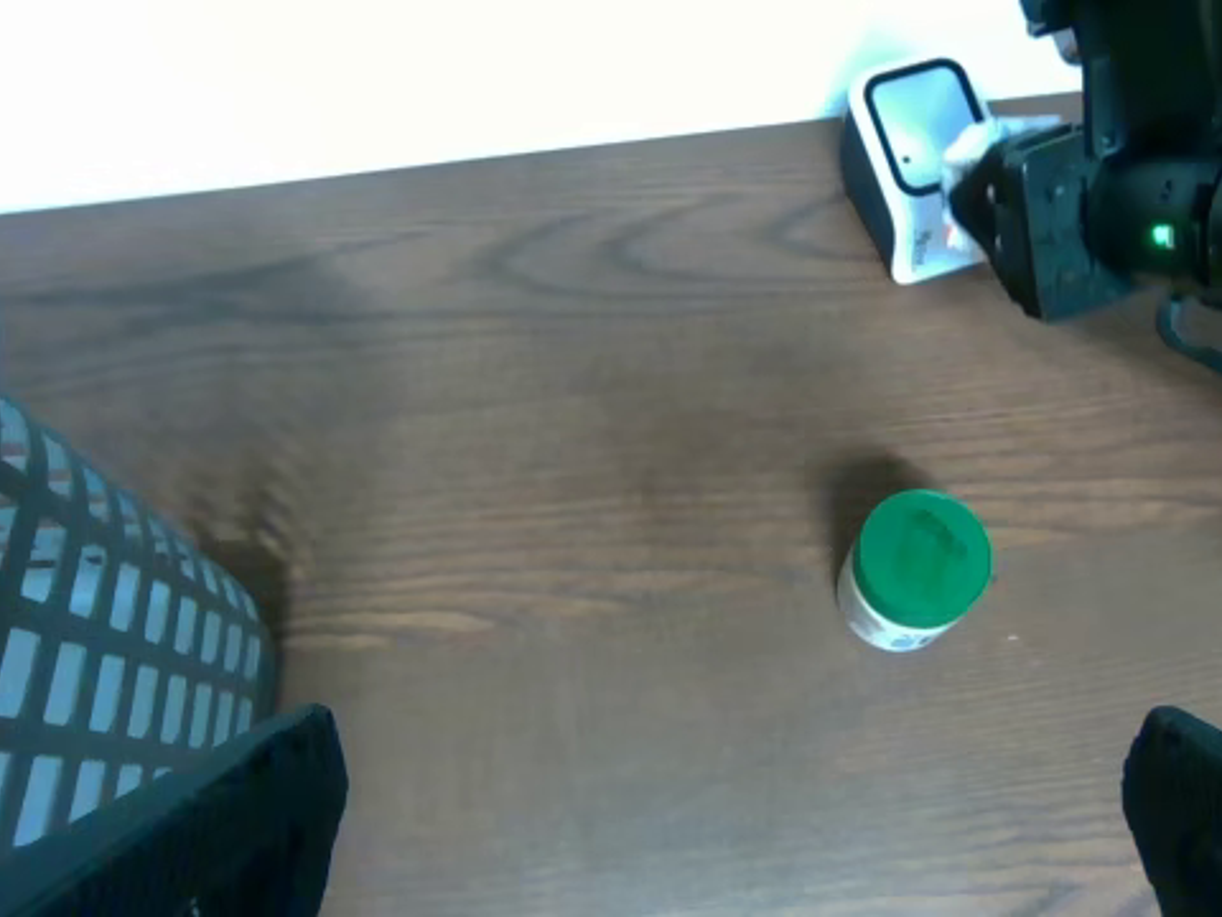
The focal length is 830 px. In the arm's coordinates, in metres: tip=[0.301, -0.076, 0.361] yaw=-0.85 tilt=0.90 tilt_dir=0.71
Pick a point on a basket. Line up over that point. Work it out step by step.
Basket: at (92, 666)
Spot straight below the gripper: (707, 828)
Error right in the image ≈ -0.218 m
Error up in the image ≈ 0.044 m
Image right, in the arm's axes = (cos(yaw), sin(yaw)) = (cos(-0.85), sin(-0.85)) = (0.660, -0.751)
Image up, in the arm's axes = (-sin(yaw), cos(yaw)) = (0.751, 0.660)
Move = error right × image right + error up × image up = -0.218 × (0.660, -0.751) + 0.044 × (0.751, 0.660) = (-0.111, 0.193) m
New position = tip + move = (0.301, -0.076) + (-0.111, 0.193) = (0.190, 0.117) m
Distance to move = √((-0.111)² + 0.193²) = 0.223 m
Lined up already (within 0.02 m)? 0.223 ≥ 0.02, so no
